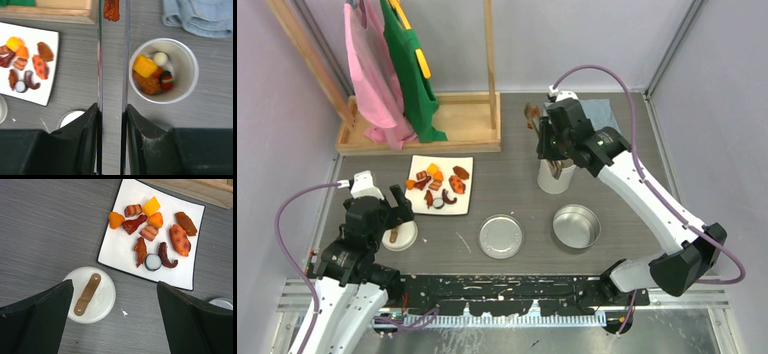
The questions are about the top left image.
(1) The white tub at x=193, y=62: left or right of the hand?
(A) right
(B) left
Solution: (A) right
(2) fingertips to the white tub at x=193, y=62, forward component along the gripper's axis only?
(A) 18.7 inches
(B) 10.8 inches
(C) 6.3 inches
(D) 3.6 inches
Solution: (D) 3.6 inches
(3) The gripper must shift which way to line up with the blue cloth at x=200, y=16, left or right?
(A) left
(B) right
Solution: (B) right
